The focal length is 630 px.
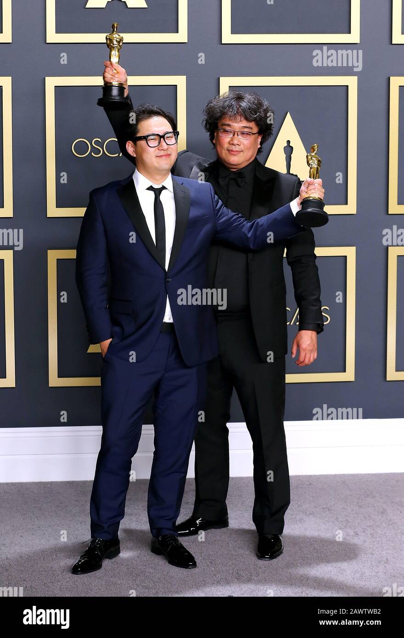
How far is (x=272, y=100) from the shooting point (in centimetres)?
325

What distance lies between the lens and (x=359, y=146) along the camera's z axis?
11.0 feet

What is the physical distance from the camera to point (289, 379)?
11.1 feet

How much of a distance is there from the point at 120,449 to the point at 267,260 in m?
0.92

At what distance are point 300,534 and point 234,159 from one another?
5.20 feet

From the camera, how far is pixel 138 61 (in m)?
3.20

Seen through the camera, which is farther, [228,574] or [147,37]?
[147,37]

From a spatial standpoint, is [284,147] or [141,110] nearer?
[141,110]

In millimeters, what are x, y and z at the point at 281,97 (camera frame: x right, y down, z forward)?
(410, -1149, 3260)

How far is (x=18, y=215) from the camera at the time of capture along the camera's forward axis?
3254 mm

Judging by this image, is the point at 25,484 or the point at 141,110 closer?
the point at 141,110

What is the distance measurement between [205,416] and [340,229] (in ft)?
4.38

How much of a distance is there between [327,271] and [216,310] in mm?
1069

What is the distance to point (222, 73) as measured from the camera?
127 inches

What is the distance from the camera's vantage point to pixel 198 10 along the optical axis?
3203 millimetres

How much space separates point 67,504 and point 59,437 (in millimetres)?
428

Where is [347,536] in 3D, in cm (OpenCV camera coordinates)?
(62, 92, 266)

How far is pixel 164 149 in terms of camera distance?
2.24 metres

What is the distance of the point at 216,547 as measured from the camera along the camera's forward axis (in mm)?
2549

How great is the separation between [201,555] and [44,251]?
172 centimetres

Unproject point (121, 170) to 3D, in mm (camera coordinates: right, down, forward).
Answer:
(-417, -769, 3260)
